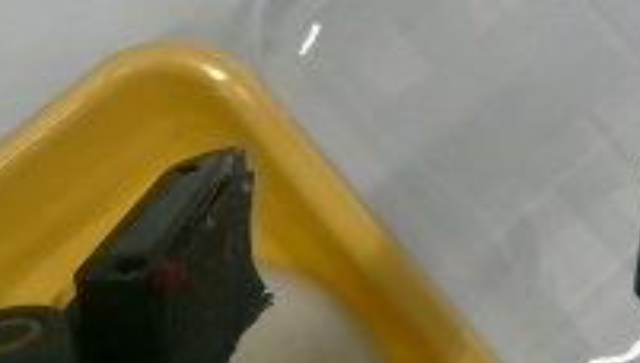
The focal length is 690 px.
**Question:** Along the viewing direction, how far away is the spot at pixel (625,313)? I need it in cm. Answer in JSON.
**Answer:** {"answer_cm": 16.4}

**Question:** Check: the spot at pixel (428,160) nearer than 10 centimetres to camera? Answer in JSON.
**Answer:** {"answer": false}

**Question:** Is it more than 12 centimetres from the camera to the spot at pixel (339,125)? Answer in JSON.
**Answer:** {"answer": true}

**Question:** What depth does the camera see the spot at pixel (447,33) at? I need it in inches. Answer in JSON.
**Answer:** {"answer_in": 7.0}

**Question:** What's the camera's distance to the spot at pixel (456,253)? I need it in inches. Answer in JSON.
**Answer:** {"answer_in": 6.7}

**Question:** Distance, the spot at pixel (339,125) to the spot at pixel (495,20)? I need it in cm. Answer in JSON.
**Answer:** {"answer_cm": 5.0}

